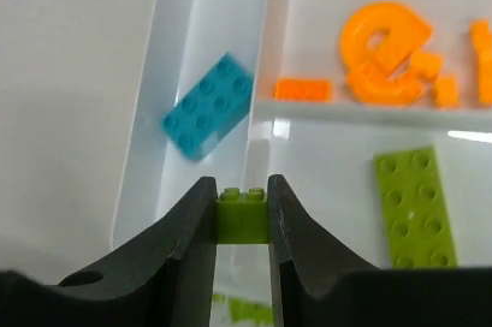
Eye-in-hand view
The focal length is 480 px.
Ignoring the half of the frame that the lime green brick seen at (419, 235) is missing from, which half remains to look at, right or left?
Right.
With only leftward moves allowed in the camera's view, which of the small square teal-blue plastic brick seen at (211, 110) or the lime green brick seen at (419, 235) should be moved to close the gap between them?
The lime green brick.
